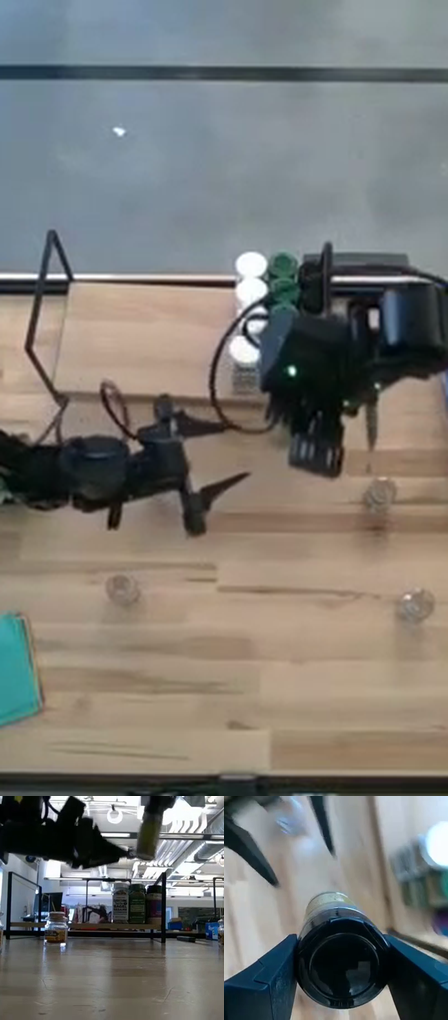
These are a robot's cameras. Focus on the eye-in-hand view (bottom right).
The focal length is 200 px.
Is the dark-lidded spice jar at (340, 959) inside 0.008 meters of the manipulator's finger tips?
nope
